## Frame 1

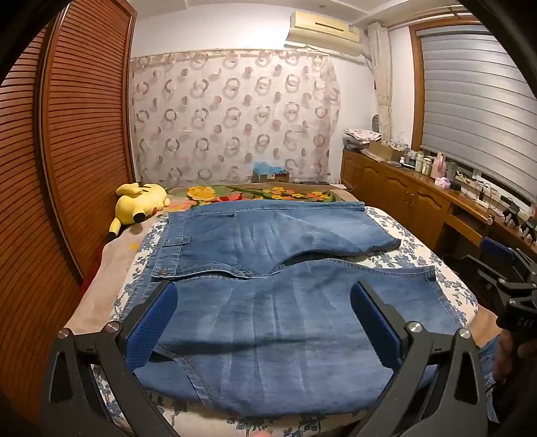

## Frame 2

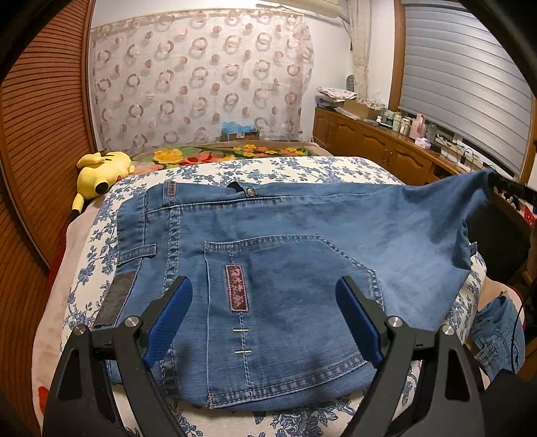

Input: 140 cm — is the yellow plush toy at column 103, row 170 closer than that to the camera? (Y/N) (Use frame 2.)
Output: Y.
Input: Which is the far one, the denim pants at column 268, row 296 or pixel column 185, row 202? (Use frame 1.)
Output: That would be pixel column 185, row 202.
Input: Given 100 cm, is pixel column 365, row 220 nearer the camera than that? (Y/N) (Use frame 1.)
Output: Y.
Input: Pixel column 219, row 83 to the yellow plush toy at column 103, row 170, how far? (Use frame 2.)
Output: It comes to 145 cm.
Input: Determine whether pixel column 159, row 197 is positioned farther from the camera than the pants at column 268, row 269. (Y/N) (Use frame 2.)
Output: Y.
